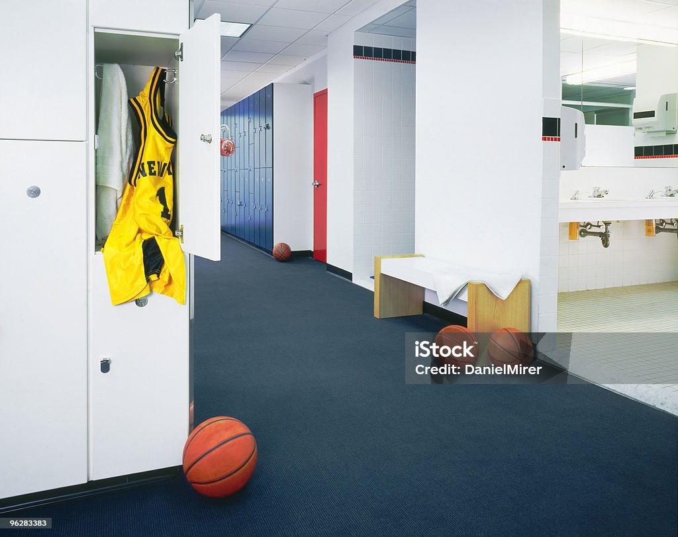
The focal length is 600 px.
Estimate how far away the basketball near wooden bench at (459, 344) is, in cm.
351.6
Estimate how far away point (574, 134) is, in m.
3.811
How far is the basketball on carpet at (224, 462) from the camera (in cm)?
202.3
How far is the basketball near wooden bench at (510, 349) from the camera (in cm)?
344.5
